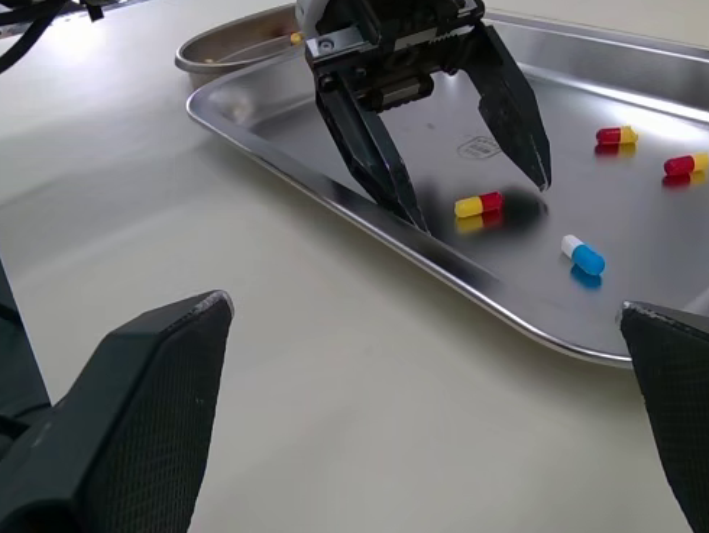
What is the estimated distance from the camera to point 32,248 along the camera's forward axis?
265 millimetres

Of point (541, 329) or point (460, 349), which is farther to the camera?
point (460, 349)

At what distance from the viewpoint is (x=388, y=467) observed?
0.144 metres

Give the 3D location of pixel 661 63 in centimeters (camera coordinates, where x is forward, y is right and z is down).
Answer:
(27.1, 15.2, -10.1)

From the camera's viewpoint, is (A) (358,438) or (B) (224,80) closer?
(A) (358,438)

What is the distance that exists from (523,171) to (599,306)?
0.092m

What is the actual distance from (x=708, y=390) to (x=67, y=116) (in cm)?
42.6

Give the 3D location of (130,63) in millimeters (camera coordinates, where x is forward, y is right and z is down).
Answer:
(479, -185, -168)

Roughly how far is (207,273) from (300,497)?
0.363 ft

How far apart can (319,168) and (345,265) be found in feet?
0.268

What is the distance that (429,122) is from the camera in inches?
11.91

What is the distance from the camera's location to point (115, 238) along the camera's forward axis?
26.0 cm

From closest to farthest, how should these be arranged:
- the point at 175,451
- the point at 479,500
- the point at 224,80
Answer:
1. the point at 175,451
2. the point at 479,500
3. the point at 224,80

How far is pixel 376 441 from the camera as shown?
15.1cm

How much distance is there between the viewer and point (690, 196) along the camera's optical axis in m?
0.214

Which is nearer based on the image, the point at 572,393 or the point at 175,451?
the point at 175,451

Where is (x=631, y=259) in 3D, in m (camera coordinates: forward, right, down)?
(0.190, 0.096, -0.002)

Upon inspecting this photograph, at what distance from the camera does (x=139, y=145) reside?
34.0 cm

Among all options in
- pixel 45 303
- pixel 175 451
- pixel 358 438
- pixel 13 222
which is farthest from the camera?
pixel 13 222

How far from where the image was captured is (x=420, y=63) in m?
0.238

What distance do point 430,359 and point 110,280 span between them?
139mm

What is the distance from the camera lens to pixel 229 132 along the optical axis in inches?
11.00

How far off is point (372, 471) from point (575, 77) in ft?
0.840
